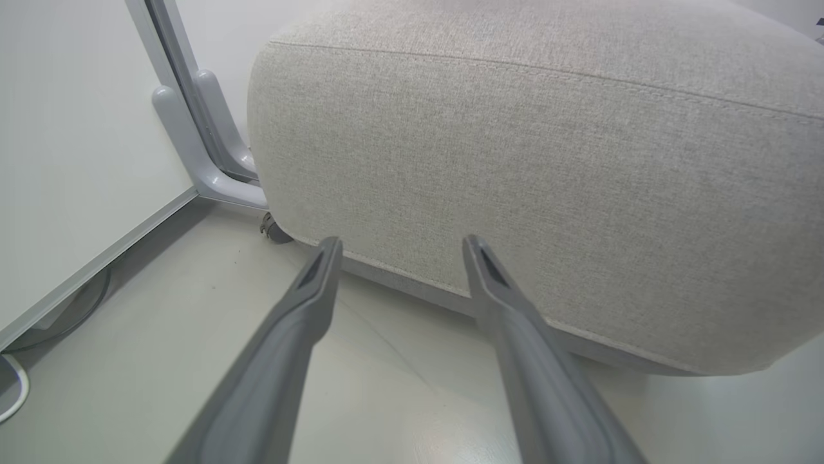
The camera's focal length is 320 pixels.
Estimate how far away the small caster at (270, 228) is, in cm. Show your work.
Physical size ~ 5.3 cm
Opposite edges: (262, 219), (283, 243)
Size in pixels = sqrt((283 - 262)**2 + (243 - 219)**2) = 32 px
Depth = focal length * physical size / size in pixels = 320 * 5.3 / 32 = 53.0 cm
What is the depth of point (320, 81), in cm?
26.5
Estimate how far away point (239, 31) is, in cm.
55.6
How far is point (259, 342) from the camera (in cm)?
6.7
